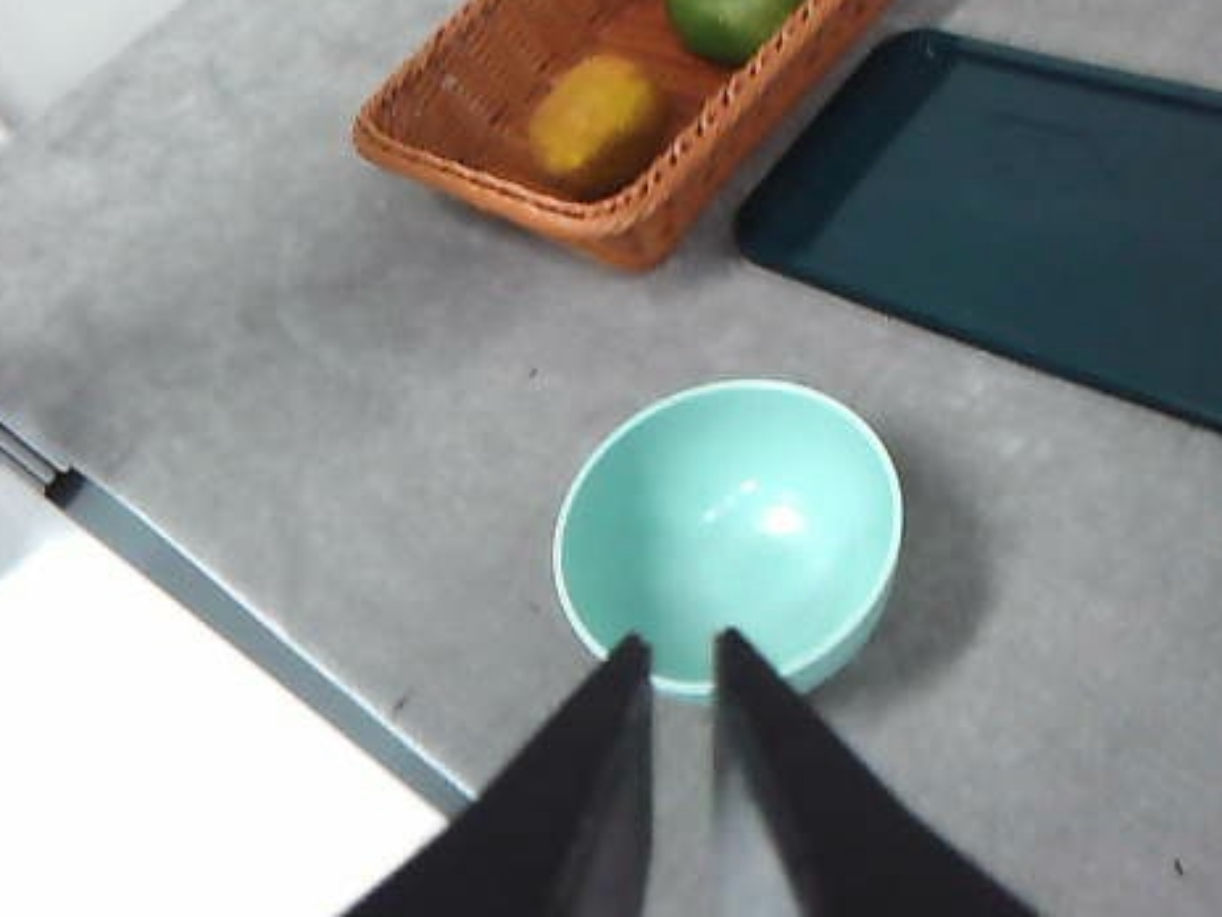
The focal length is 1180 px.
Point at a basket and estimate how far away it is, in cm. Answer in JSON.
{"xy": [441, 125], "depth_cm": 62.4}
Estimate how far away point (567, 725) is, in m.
0.100
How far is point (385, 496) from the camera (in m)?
0.521
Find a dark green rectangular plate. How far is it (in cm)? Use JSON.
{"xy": [1210, 256], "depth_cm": 47.4}
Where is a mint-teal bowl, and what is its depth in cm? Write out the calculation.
Position in the image: (741, 507)
Endpoints: (557, 538), (899, 538)
Apparent span = 899 - 557 = 342 px
Physical span: about 12.1 cm
Depth = focal length * physical span / apparent span = 1180 * 12.1 / 342 = 41.7 cm
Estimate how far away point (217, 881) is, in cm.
43.3
